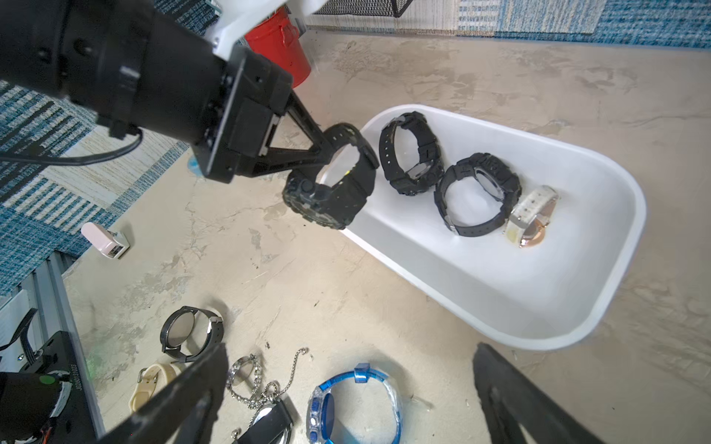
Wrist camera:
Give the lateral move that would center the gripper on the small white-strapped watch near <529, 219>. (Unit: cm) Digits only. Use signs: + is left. -14.6
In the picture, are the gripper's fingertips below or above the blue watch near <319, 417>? above
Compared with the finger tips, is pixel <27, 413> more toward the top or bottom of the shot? bottom
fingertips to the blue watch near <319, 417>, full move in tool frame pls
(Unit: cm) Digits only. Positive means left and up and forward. 2.6, -13.2, 5.0
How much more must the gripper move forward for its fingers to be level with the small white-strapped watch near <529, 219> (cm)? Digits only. 12.3
